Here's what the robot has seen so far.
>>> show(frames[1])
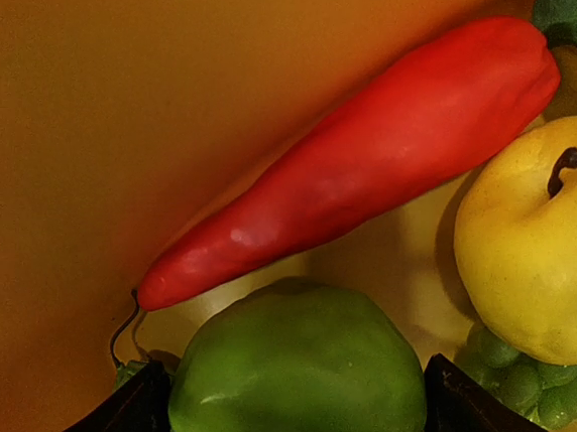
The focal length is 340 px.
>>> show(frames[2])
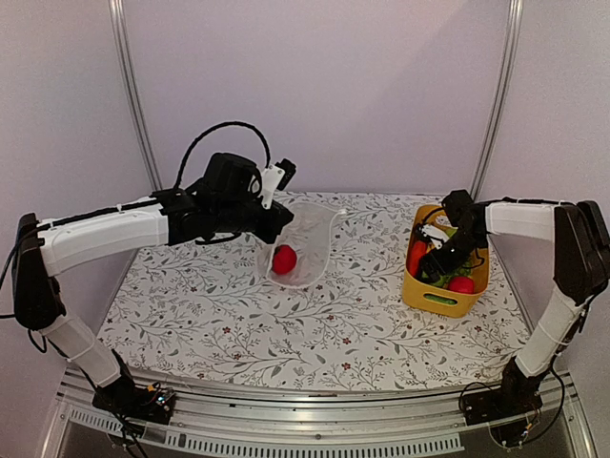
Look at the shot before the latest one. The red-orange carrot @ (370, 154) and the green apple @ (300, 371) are 0.057 m apart.
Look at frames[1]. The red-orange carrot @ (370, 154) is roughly 0.031 m across.
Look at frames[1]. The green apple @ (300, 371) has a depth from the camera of 0.068 m.
